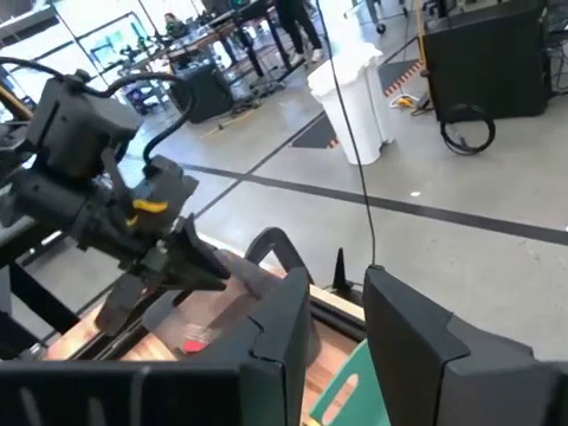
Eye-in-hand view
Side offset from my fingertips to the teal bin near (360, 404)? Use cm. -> 3.8 cm to the right, more or less.
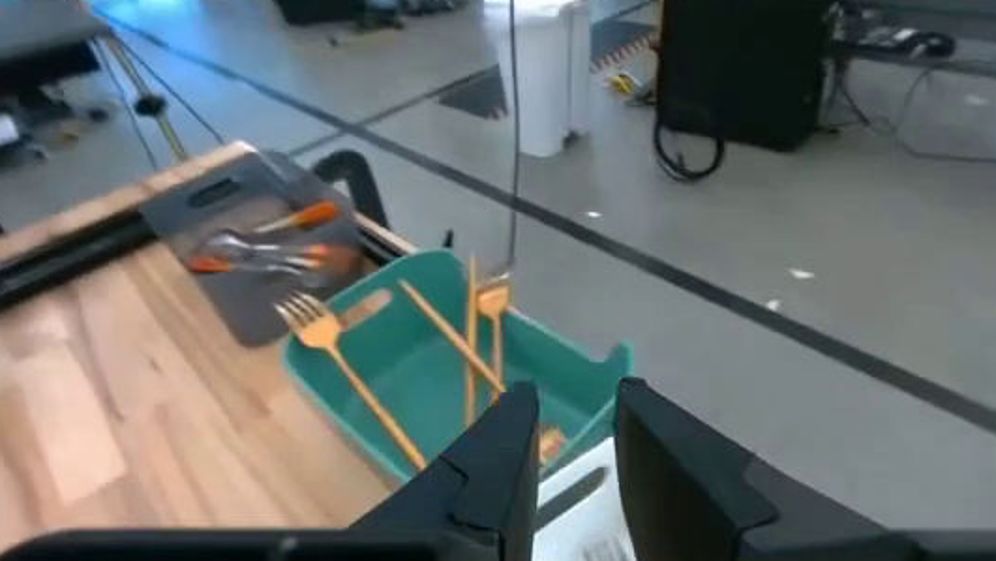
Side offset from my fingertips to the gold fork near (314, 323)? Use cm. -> 14.9 cm to the left, more or less.
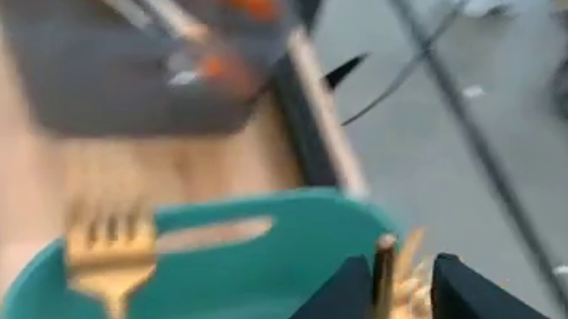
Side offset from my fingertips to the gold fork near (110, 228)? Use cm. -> 9.5 cm to the left, more or less.
